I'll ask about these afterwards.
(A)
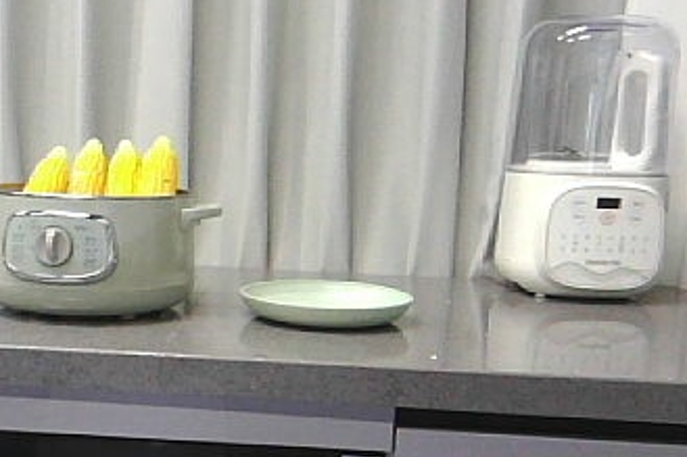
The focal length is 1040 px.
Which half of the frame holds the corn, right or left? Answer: Left.
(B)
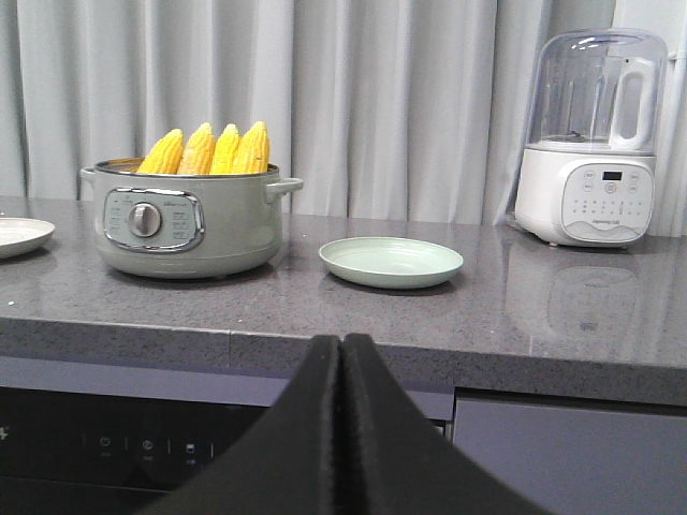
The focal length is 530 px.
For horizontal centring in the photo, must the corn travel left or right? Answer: Right.
